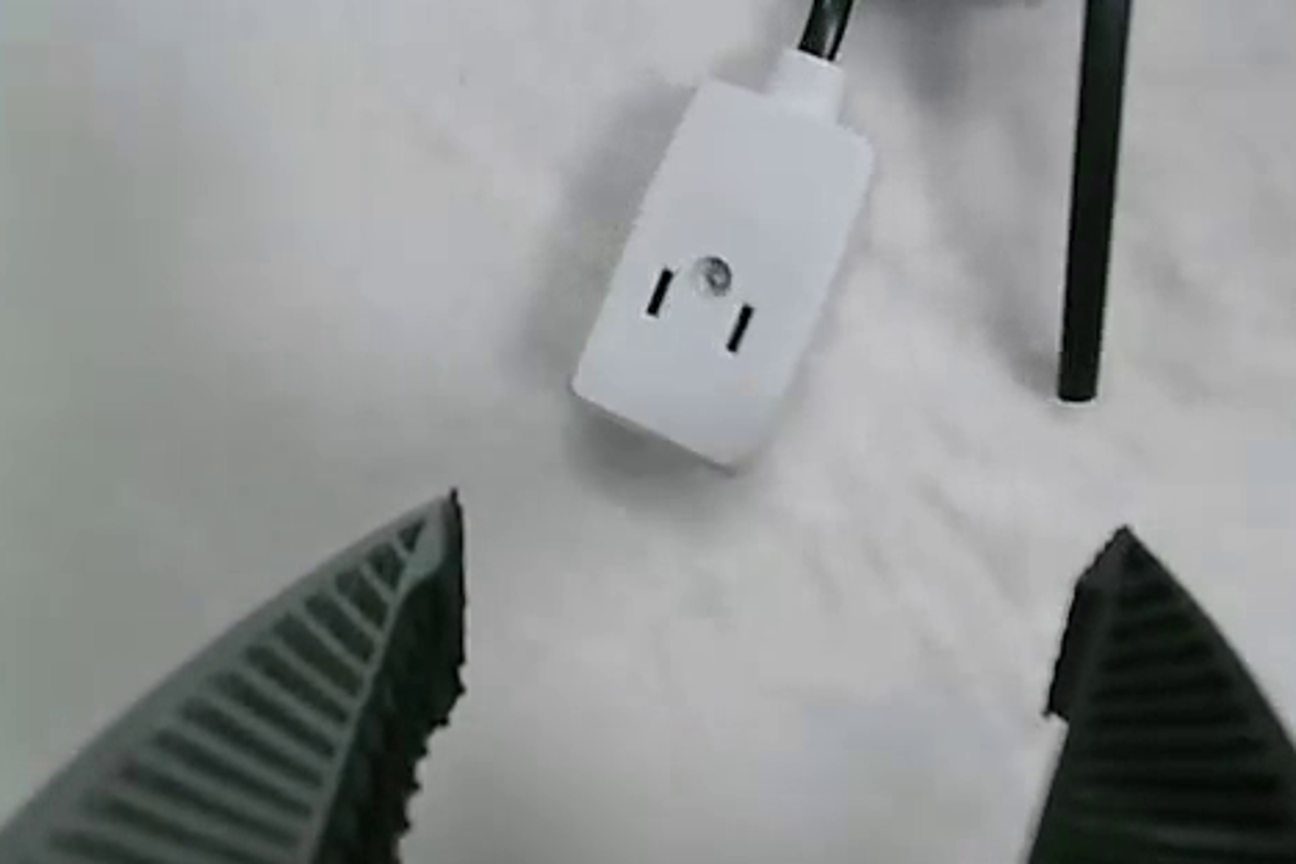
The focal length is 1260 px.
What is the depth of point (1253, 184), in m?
0.153
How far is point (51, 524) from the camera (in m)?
0.215
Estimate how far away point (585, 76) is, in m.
0.170
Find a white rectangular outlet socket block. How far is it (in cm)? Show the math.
Location: (754, 198)
Edge pixels: (660, 435), (814, 58)
Apparent size = √((814 − 660)² + (435 − 58)²) = 407 px
Physical size ≈ 5.6 cm
Distance from the camera = focal length × physical size ÷ apparent size = 1260 × 5.6 ÷ 407 = 17.3 cm
